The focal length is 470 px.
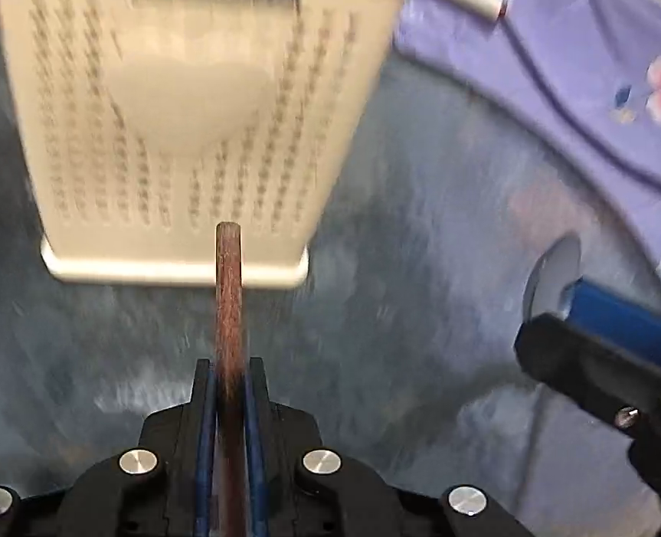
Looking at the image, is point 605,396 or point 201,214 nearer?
point 605,396

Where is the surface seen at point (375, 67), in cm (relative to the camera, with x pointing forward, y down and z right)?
(15.5, -7.0, 1.8)

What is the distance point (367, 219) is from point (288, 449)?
22.0cm

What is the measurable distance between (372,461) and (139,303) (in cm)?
12.7

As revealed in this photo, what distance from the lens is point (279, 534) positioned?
68 mm

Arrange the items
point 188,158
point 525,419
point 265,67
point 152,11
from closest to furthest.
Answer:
point 152,11 → point 265,67 → point 188,158 → point 525,419

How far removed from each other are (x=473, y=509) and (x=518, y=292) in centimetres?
24.5

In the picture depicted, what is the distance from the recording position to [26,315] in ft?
0.593

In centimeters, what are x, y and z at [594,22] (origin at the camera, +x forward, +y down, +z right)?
(72.7, -45.9, 54.9)

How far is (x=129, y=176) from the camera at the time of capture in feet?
0.555

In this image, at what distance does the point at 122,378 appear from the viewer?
0.178 m

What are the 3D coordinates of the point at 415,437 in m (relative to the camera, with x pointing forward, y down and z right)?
(0.201, 0.076, 0.041)

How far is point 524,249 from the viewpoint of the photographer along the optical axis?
0.326 metres

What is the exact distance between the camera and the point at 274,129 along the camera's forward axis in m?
0.167

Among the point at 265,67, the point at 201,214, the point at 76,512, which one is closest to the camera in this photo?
the point at 76,512

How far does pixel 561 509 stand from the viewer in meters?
0.193

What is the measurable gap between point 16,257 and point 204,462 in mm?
182

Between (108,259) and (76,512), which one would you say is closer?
(76,512)

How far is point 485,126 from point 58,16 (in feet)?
1.415

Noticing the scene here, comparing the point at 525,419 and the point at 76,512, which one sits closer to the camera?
the point at 76,512

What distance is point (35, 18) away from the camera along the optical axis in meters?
0.109

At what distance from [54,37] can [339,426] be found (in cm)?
18.5

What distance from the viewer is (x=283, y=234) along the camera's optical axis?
213mm
